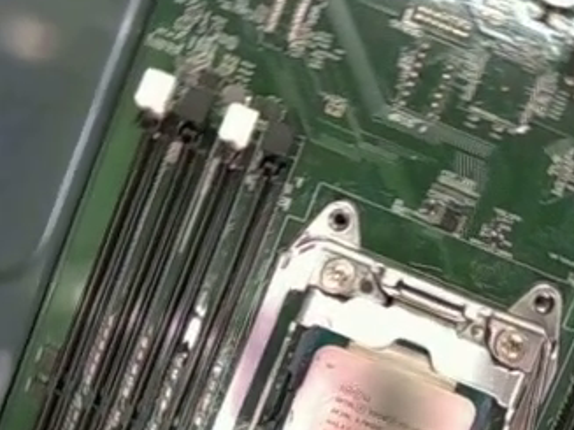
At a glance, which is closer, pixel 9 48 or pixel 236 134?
pixel 9 48

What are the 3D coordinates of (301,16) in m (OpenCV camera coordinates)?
(0.004, -0.049, 0.176)

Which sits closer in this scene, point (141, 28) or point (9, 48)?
point (9, 48)

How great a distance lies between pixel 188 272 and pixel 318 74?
0.06 m

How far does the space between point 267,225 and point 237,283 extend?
0.02m

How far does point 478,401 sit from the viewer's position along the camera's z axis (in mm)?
171

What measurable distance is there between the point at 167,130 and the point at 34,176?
3.2 cm

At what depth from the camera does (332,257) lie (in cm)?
17.3

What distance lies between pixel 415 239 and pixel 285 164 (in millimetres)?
38

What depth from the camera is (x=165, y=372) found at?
0.18 metres

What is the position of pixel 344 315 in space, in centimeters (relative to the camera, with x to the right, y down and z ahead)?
(1.4, 2.5, 17.1)

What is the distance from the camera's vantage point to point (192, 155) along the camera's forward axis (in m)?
0.17

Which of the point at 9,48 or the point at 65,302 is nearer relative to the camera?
the point at 9,48

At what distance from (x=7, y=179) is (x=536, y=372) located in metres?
0.13

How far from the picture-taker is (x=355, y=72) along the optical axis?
0.17 meters

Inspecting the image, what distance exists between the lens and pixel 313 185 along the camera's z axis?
0.582ft

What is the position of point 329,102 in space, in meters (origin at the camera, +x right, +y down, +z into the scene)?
(0.011, -0.028, 0.176)

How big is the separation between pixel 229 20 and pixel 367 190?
55mm

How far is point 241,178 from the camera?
17.5cm

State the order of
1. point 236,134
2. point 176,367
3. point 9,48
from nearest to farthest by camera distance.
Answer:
point 9,48 → point 236,134 → point 176,367

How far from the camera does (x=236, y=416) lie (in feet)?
0.59

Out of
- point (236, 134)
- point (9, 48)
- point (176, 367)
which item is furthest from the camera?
point (176, 367)

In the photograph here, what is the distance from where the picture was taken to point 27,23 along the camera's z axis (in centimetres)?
13.2
